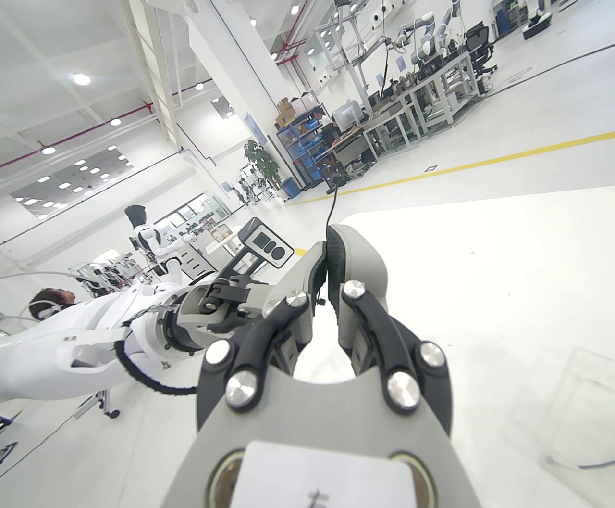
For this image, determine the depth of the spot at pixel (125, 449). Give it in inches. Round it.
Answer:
Approximately 62in
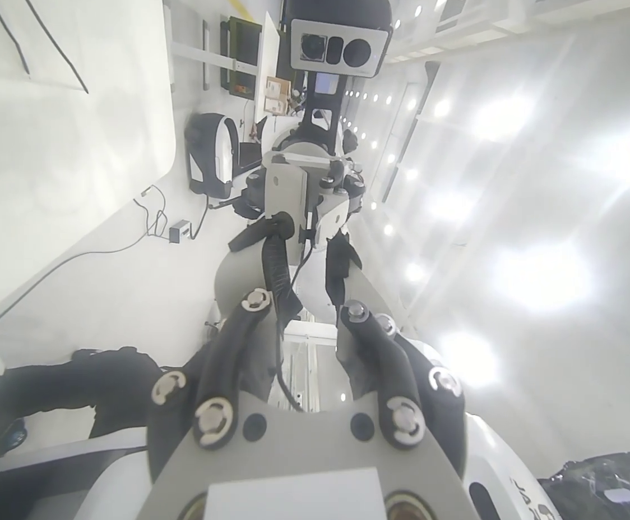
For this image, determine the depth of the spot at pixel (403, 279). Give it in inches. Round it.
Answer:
Approximately 214in
